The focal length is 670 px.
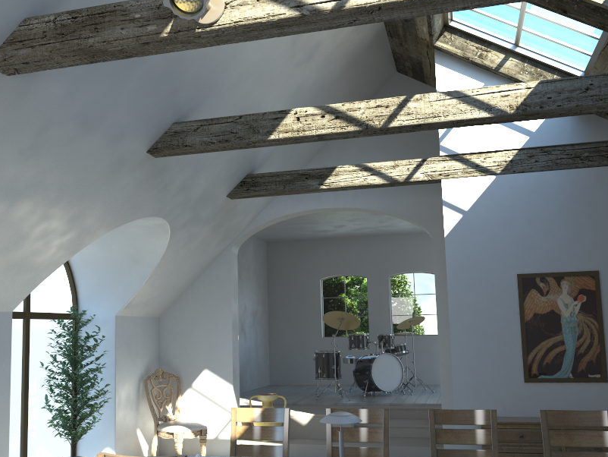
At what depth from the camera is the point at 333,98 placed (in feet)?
25.3

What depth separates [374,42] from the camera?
24.3ft

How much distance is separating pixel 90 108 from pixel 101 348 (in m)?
3.87

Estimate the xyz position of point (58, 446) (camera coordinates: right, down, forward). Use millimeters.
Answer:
(-2733, 2429, 7317)

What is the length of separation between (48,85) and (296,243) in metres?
9.90

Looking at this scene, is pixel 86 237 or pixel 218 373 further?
pixel 218 373

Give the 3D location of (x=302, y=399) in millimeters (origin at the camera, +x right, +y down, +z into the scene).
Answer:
(-30, 2697, 10535)

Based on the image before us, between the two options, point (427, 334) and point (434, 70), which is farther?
point (427, 334)

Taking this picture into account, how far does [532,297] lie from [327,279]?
7363 millimetres

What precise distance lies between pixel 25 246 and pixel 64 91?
1.57m

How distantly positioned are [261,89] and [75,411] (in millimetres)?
3862

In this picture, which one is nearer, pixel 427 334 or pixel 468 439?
pixel 468 439

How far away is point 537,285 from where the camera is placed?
21.7ft

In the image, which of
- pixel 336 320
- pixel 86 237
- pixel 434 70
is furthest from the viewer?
pixel 336 320

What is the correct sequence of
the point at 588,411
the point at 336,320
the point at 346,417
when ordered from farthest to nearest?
the point at 336,320, the point at 588,411, the point at 346,417

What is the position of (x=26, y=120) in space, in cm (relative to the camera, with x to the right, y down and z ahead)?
(-179, -70, 429)

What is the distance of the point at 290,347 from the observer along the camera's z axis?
13.6m

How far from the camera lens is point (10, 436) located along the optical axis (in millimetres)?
6542

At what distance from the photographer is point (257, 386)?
1281cm

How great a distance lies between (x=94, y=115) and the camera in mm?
4754

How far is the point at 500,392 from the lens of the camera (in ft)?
21.5

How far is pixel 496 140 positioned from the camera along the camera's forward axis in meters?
6.92

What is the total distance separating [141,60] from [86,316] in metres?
4.07
